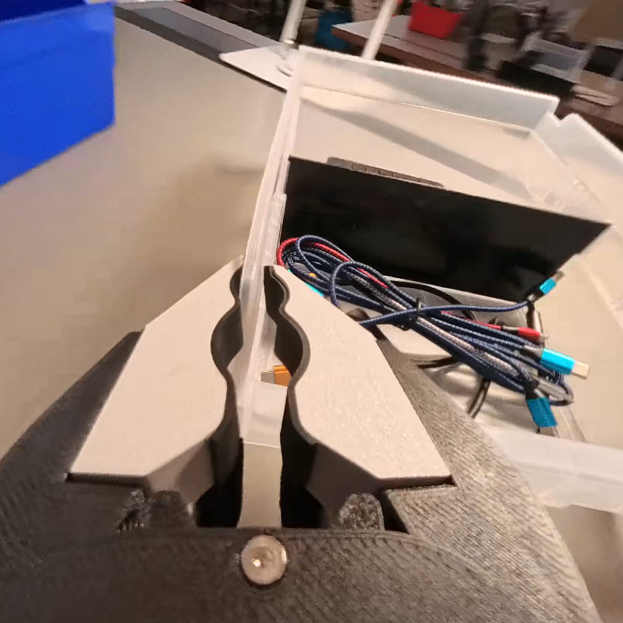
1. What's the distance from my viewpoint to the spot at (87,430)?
68mm.
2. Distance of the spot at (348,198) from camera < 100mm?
No.
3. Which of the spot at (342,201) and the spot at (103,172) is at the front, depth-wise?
The spot at (342,201).
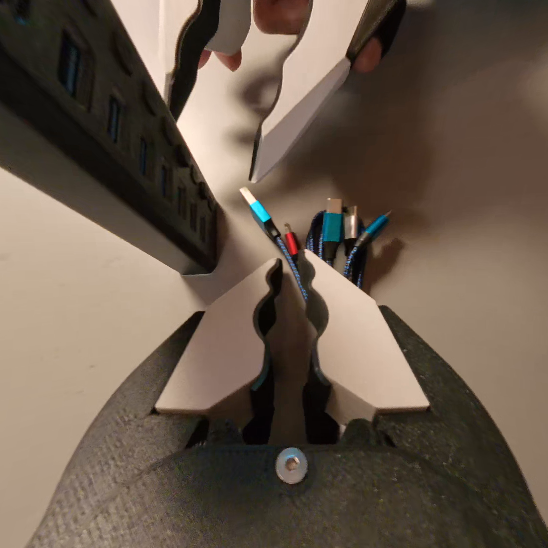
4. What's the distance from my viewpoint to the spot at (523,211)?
158mm.
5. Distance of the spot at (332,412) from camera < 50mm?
No.
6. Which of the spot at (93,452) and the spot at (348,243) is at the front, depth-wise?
The spot at (93,452).
